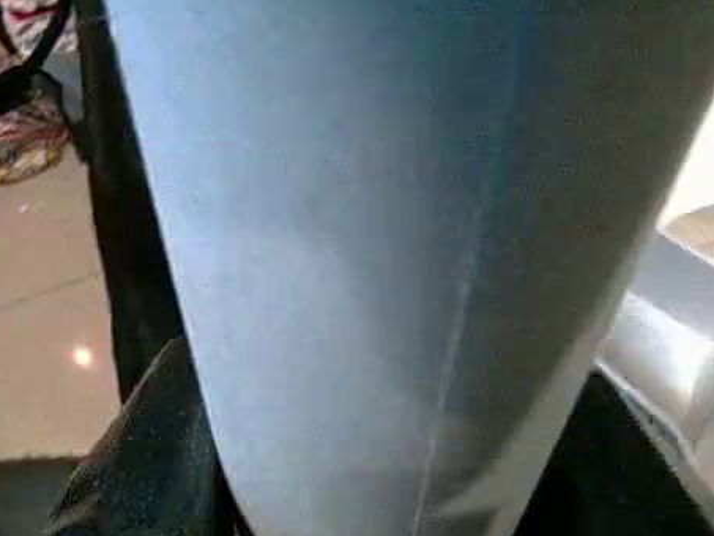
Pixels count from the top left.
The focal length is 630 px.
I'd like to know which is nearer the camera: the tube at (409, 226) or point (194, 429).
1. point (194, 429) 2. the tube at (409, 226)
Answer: 2
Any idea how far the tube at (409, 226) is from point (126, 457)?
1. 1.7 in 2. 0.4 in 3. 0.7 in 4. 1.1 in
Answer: 1
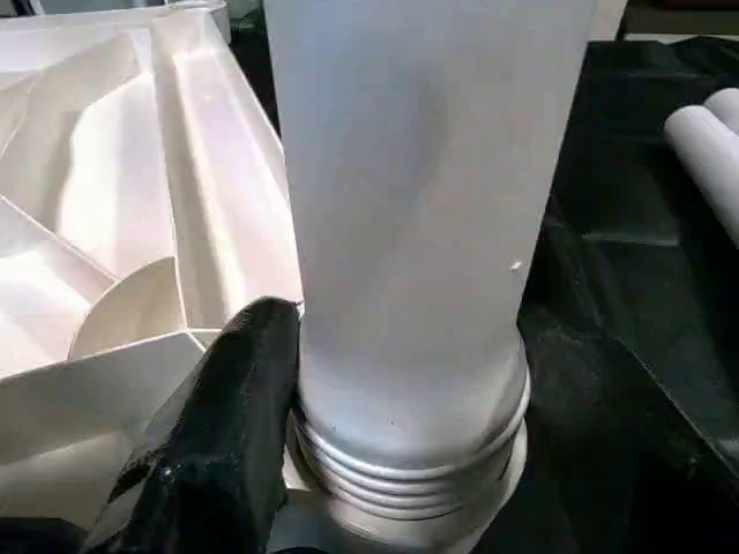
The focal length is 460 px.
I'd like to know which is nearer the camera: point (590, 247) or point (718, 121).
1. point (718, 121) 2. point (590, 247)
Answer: 2
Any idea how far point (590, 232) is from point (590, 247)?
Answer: 0.6 in
